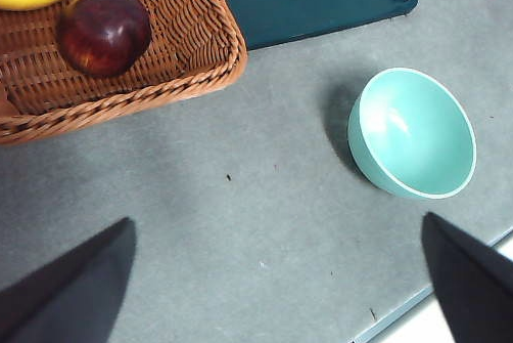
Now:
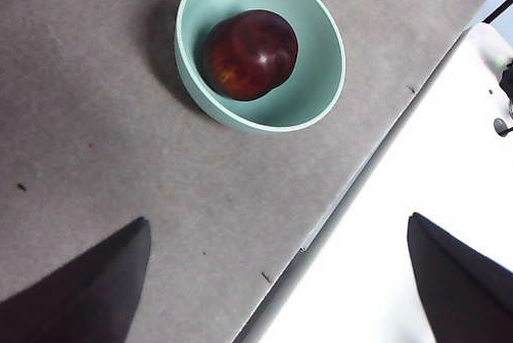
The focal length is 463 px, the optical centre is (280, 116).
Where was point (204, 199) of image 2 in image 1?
[340, 233]
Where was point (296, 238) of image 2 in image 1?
[403, 293]
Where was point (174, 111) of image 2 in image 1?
[333, 162]
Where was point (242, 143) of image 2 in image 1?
[376, 203]
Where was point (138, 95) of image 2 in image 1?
[312, 143]
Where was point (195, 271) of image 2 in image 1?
[322, 284]
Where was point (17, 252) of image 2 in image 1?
[215, 218]
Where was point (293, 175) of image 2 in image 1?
[410, 242]
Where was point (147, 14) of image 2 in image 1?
[331, 91]
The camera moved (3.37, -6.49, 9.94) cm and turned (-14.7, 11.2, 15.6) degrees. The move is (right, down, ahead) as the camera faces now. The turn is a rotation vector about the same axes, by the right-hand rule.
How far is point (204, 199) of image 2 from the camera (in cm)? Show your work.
Match in image 1: (340, 233)
Lens distortion: small
With the camera's turn undone = (340, 233) rotated by (14.7, -11.2, -15.6) degrees = (262, 105)
Parallax in y = 105 - 199 = -94 px
Pixels from centre = 105 - 116 = -11 px
Depth = (focal length · move down - pixels from centre · move ahead) / parallax = (463 · (-6.49) - (-11) · 9.94) / (-94) = (-3004.87 - (-109.34)) / (-94) = -2895.53 / (-94) = 30.8 cm
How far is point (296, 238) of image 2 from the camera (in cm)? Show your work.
Match in image 1: (403, 293)
Lens distortion: small
With the camera's turn undone = (403, 293) rotated by (14.7, -11.2, -15.6) degrees = (330, 140)
Parallax in y = 140 - 238 = -98 px
Pixels from centre = 140 - 116 = 24 px
Depth = (focal length · move down - pixels from centre · move ahead) / parallax = (463 · (-6.49) - 24 · 9.94) / (-98) = (-3004.87 - 238.56) / (-98) = -3243.43 / (-98) = 33.1 cm
